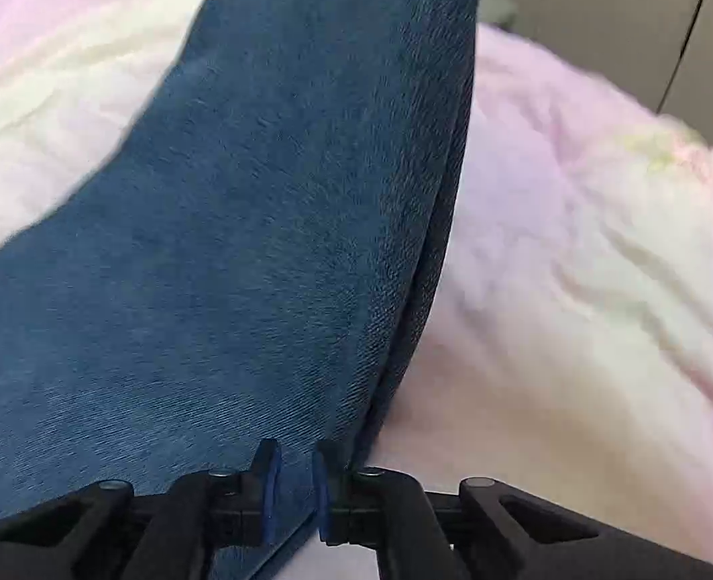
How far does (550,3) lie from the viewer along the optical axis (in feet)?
4.126

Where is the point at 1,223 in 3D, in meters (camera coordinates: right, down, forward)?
(-0.216, -0.046, 0.247)

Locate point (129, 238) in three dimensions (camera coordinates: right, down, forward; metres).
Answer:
(-0.111, -0.027, 0.226)

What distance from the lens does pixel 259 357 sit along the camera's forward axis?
7.44 inches

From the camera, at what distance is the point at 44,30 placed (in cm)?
41.1

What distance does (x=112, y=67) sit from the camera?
36.0 centimetres

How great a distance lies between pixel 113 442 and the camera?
0.555 feet

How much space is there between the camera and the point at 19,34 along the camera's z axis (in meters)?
0.404

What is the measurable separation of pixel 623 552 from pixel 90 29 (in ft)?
1.855

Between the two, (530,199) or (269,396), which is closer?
(269,396)

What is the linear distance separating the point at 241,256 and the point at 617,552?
0.592ft

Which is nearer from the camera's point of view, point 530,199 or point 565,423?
point 565,423

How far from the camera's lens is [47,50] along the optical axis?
1.273 feet

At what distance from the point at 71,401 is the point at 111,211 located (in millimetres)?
107

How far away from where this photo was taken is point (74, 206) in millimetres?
243

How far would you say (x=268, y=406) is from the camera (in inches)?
7.09

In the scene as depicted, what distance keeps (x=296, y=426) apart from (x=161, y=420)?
5.4cm

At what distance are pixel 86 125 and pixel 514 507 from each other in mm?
353

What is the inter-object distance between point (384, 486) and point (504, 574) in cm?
3.5

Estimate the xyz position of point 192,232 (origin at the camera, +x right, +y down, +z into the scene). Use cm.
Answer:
(-7.5, -2.7, 22.1)

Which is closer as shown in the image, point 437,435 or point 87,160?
point 437,435

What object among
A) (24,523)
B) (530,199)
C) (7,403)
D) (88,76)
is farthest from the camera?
(88,76)

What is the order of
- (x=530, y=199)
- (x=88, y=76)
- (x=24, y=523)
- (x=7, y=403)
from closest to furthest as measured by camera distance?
(x=24, y=523) → (x=7, y=403) → (x=530, y=199) → (x=88, y=76)
